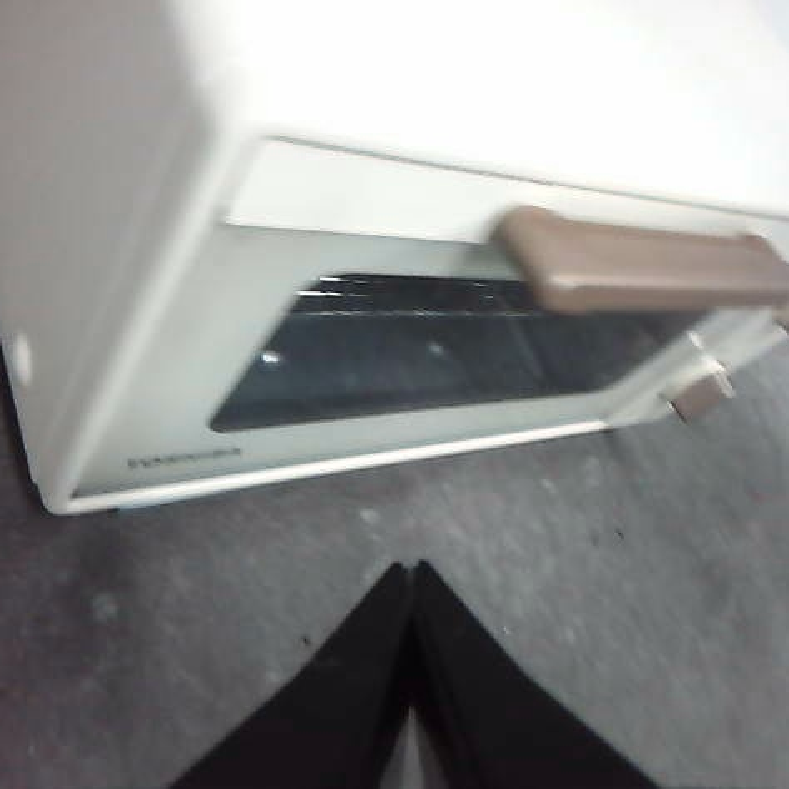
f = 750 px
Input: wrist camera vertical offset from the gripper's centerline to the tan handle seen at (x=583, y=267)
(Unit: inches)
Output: up: 1.4 inches
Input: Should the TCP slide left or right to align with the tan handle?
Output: right
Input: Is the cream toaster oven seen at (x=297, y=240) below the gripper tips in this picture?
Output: no
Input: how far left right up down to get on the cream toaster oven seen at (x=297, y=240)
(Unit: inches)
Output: left: 1.1 inches; up: 1.8 inches
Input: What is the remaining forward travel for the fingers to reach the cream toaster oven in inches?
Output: 2.8 inches
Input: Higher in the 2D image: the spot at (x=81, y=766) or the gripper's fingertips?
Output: the gripper's fingertips
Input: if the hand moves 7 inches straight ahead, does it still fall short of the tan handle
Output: no
